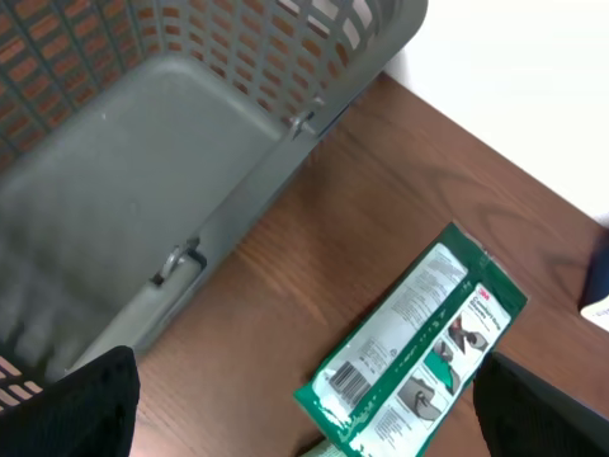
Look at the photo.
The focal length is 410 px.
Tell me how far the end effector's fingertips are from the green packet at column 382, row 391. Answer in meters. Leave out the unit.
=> 0.364
